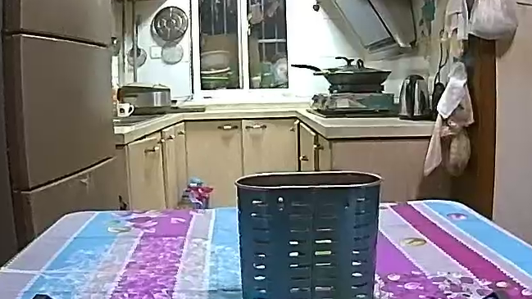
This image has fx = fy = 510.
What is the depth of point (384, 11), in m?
2.501
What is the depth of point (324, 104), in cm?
267.2
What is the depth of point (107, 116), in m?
1.480
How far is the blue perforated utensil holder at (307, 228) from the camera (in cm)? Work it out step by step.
True size ≈ 14.1 cm
Edge pixels: (240, 245), (376, 239)
Size in pixels = √((376 − 240)² + (245 − 239)²) = 136 px
Distance = focal length × true size / size in pixels = 510 × 14.1 / 136 = 52.9 cm
